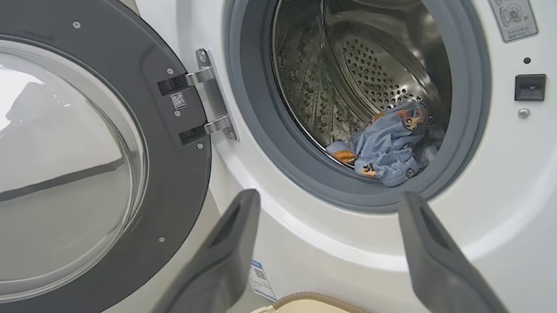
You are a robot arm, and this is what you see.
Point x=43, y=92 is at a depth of 393 millimeters.
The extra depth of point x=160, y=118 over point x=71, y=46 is 65 millimeters.
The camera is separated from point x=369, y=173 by 433 millimeters.
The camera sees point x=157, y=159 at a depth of 474 millimeters.
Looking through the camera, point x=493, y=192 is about 304 millimeters away.
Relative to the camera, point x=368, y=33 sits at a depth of 626 millimeters.
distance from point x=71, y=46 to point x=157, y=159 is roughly 161 millimeters
